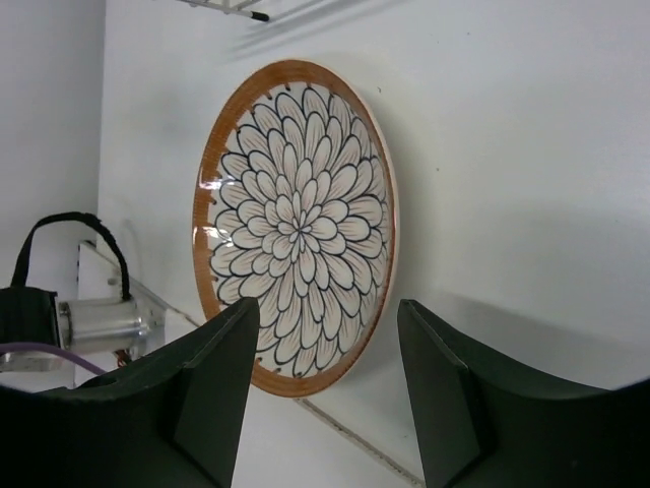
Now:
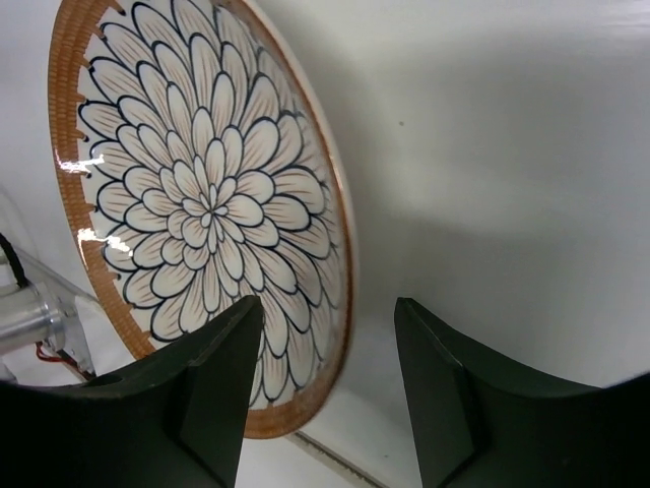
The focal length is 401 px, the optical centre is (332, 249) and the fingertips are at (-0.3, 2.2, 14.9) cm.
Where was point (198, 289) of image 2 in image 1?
[275, 292]
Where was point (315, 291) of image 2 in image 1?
[366, 283]
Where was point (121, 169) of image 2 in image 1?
[237, 201]
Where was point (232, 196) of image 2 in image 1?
[316, 218]
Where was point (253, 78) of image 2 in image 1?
[346, 138]
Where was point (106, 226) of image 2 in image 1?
[216, 241]
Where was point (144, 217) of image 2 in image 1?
[245, 237]
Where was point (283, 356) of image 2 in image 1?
[335, 338]
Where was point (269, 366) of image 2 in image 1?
[322, 347]
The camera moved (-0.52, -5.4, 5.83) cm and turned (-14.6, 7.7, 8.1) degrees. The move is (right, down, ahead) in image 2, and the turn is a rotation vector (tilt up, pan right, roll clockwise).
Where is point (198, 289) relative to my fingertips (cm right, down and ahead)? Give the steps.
Same point in image 1: (275, 292)
Lens distortion: small
Corrected for the turn = (275, 292) rotated by (14.6, -7.7, -8.1) degrees = (218, 201)
Shift in y = 201 - 289 = -88 px
Pixels from centre = 201 - 249 = -48 px
Depth = (focal length * move down - pixels from centre * move ahead) / shift = (401 * (-5.4) - (-48) * 5.83) / (-88) = (-2165.4 - (-279.84)) / (-88) = -1885.56 / (-88) = 21.4 cm
Right of the camera = (x - centre x) * depth / focal length = (198 - 332) * 21.4 / 401 = -7.2 cm
Down from the camera = (y - centre y) * depth / focal length = (289 - 249) * 21.4 / 401 = 2.1 cm
Offset = (right, down, depth) - fingertips = (-7.2, 2.1, 21.4) - (-0.3, 2.2, 14.9) = (-6.9, -0.1, 6.5) cm
Would the fingertips close on that exact spot? no
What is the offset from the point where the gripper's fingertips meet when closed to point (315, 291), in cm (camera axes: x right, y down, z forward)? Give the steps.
Same point in image 1: (366, 283)
Lens distortion: small
Corrected for the turn = (366, 283) rotated by (14.6, -7.7, -8.1) degrees = (309, 179)
Shift in y = 179 - 291 = -112 px
Pixels from centre = 179 - 249 = -70 px
Depth = (focal length * move down - pixels from centre * move ahead) / shift = (401 * (-5.4) - (-70) * 5.83) / (-112) = (-2165.4 - (-408.1)) / (-112) = -1757.3 / (-112) = 15.7 cm
Right of the camera = (x - centre x) * depth / focal length = (315 - 332) * 15.7 / 401 = -0.7 cm
Down from the camera = (y - centre y) * depth / focal length = (291 - 249) * 15.7 / 401 = 1.6 cm
Offset = (right, down, depth) - fingertips = (-0.7, 1.6, 15.7) - (-0.3, 2.2, 14.9) = (-0.4, -0.6, 0.8) cm
Would the fingertips close on that exact spot? maybe
